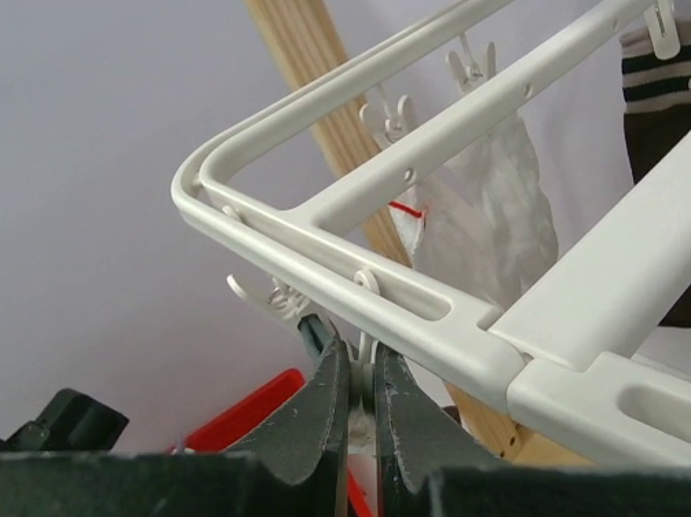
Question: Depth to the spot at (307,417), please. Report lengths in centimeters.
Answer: 9.1 cm

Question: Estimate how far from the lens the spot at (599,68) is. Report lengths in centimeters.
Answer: 45.3 cm

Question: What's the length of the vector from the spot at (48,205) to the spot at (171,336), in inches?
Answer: 9.4 in

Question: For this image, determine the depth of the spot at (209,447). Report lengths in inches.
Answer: 32.0 in

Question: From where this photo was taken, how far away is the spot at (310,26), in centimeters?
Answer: 36.2 cm

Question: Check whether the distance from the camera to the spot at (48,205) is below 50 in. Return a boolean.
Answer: true

